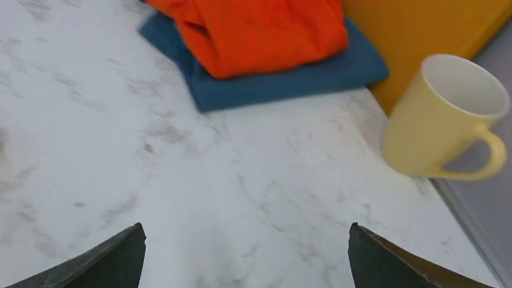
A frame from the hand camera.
| object width the mug at <441, 114> (centimetres) | 9 |
| depth at the mug at <441, 114> (centimetres) | 30 |
